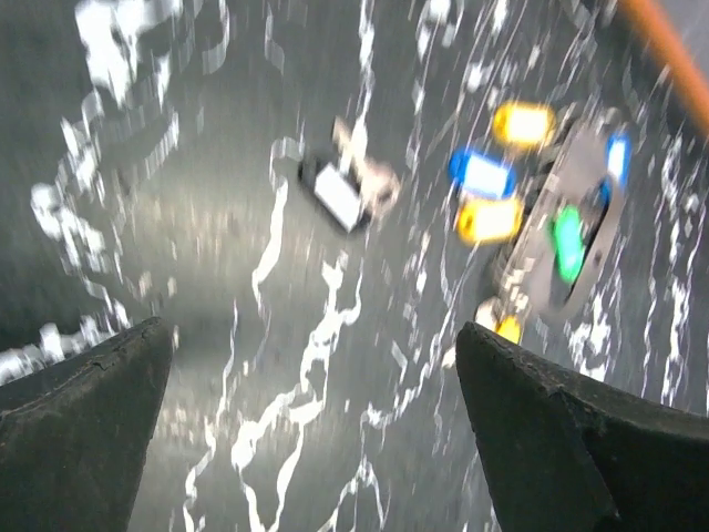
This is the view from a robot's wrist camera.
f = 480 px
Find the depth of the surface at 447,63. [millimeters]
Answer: 288 millimeters
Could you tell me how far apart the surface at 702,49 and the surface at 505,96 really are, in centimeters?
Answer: 22.9 centimeters
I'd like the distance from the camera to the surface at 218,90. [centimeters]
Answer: 22.1 centimeters
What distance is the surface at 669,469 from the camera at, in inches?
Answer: 2.4 inches
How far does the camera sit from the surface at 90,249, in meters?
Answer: 0.195 meters
